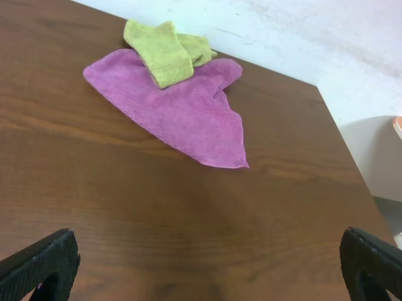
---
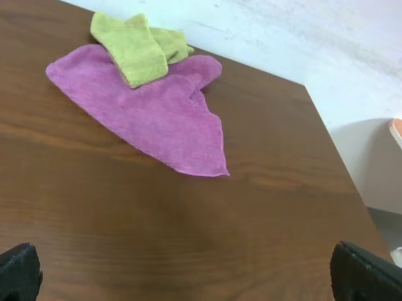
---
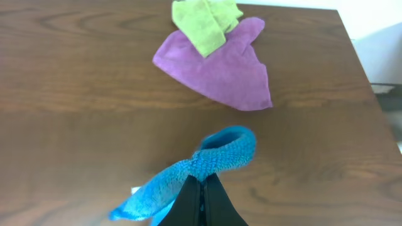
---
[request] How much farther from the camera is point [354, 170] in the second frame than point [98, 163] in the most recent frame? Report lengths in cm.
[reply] 71.8
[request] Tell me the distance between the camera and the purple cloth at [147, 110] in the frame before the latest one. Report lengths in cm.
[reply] 46.8
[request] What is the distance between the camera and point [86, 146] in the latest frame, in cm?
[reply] 40.9
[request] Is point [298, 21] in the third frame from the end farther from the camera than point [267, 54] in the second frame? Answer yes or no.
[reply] No
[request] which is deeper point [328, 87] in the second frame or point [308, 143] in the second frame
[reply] point [328, 87] in the second frame
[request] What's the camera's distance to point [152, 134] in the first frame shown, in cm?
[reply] 43.0
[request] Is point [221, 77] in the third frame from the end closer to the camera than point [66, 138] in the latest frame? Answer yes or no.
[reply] No
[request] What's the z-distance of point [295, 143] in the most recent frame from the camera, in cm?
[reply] 47.1
